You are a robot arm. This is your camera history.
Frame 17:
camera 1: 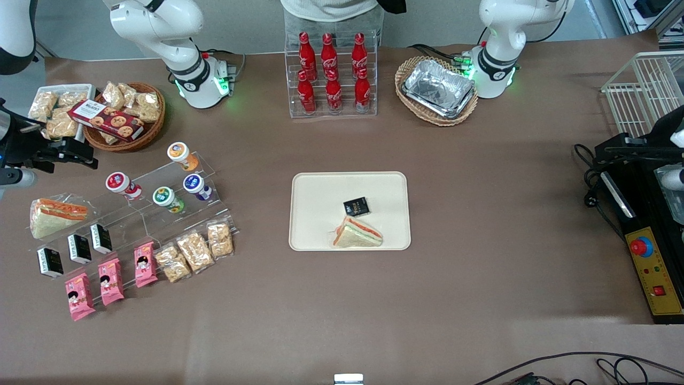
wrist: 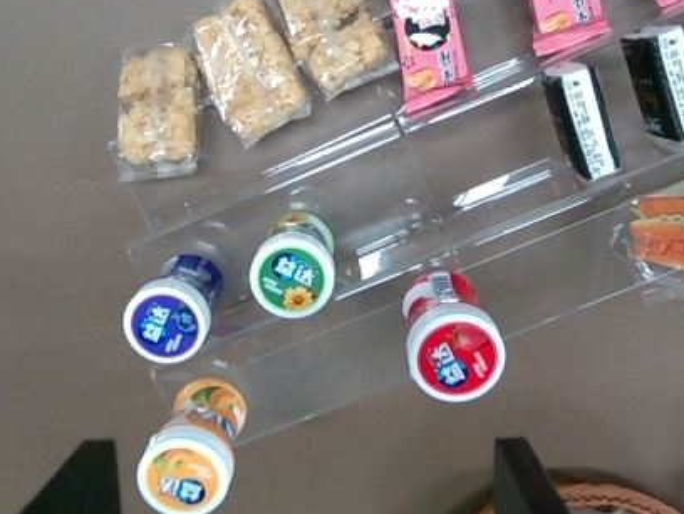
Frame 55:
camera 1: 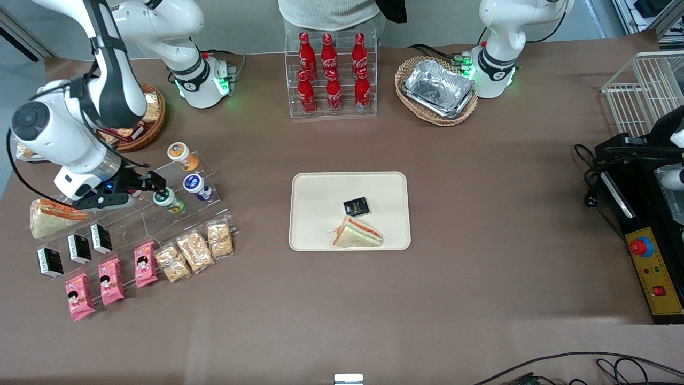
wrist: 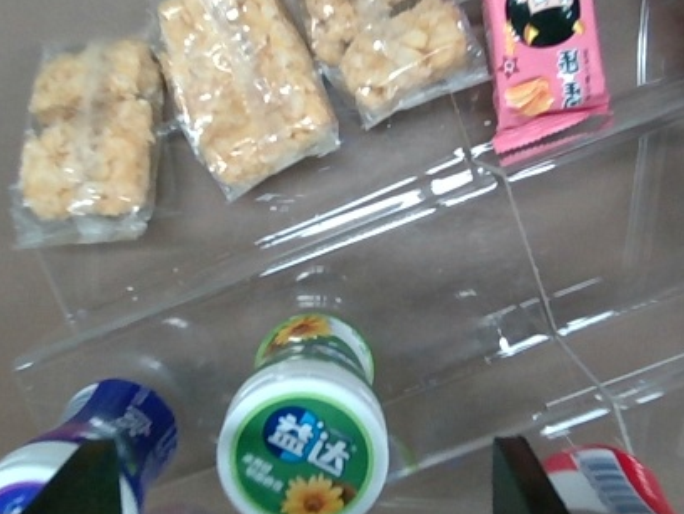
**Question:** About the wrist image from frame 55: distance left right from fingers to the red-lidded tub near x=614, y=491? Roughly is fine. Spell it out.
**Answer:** Nine centimetres right

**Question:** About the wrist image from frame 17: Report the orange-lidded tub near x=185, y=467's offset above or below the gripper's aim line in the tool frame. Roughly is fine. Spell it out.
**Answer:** Twelve centimetres down

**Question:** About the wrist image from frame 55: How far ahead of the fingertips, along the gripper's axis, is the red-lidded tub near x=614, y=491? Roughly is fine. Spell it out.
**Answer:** Four centimetres

